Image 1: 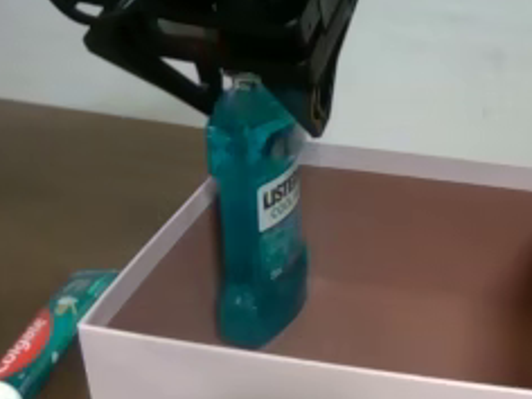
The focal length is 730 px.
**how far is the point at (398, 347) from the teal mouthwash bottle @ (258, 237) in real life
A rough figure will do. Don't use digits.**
ten centimetres

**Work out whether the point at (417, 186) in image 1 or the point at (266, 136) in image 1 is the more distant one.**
the point at (417, 186) in image 1

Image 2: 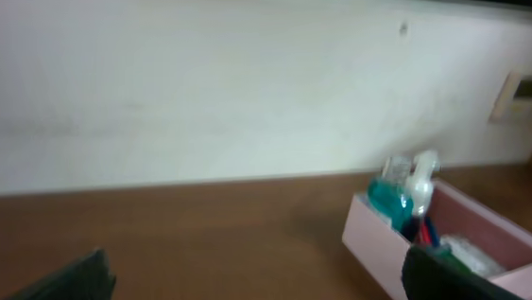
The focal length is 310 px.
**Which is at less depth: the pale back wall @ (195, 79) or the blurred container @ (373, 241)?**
the blurred container

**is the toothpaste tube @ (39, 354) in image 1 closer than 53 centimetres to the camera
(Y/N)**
Y

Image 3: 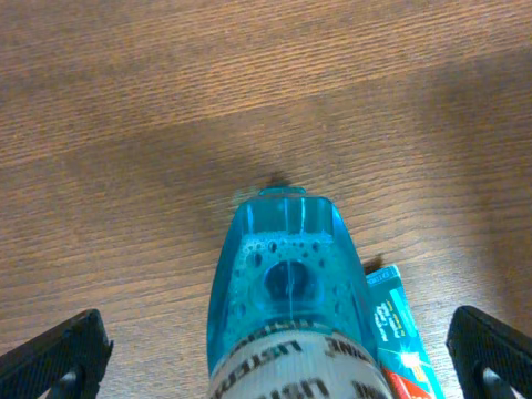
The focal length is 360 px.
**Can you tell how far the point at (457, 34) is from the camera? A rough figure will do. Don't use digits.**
twenty centimetres

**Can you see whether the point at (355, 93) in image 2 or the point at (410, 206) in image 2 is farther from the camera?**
the point at (355, 93) in image 2

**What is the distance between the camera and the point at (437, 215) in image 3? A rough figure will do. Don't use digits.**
twenty centimetres

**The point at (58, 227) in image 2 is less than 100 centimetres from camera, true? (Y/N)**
Y

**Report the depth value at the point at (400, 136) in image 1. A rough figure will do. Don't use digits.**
sixty-three centimetres

